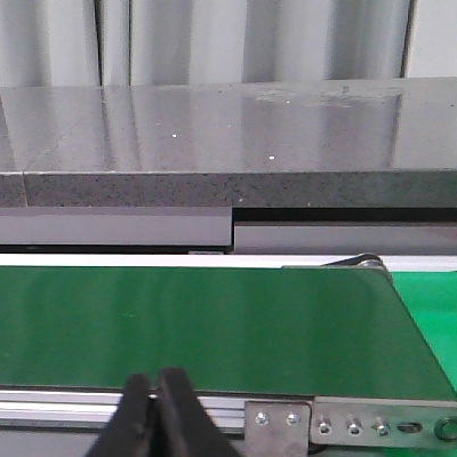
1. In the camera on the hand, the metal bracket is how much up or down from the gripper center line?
down: 110 mm
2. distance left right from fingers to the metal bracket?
right: 63 mm
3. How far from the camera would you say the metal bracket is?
291 mm
